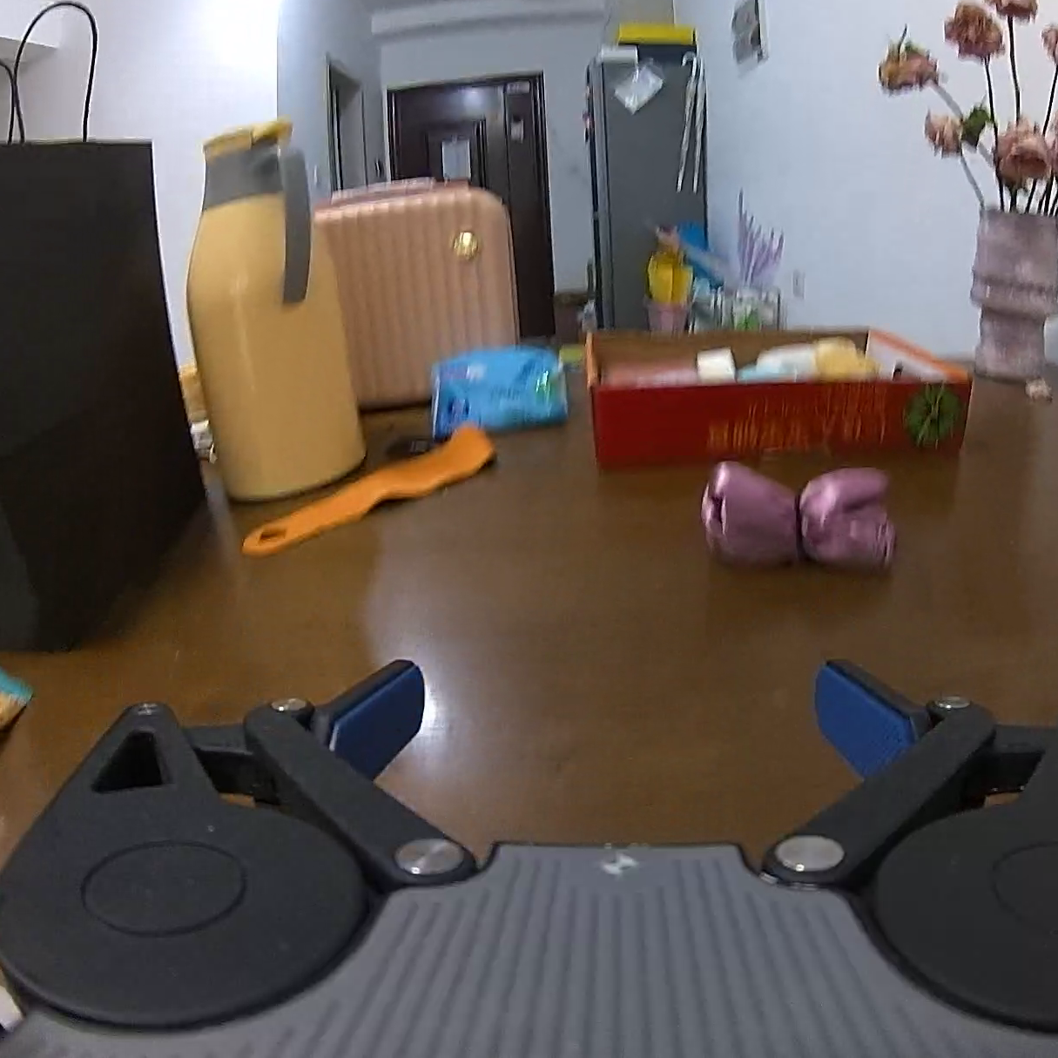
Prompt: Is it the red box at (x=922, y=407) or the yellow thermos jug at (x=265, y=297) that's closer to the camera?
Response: the yellow thermos jug

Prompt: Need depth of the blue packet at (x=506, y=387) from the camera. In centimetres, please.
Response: 60.2 centimetres

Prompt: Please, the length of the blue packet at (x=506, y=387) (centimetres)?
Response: 12.7 centimetres

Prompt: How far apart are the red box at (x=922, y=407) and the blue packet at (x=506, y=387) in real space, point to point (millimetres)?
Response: 375 millimetres

